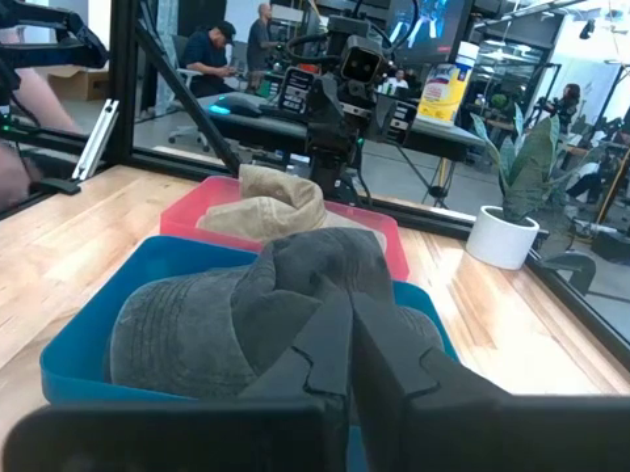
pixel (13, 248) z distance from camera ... 17.1 inches
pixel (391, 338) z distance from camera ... 3.0 inches
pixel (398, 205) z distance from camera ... 32.2 inches
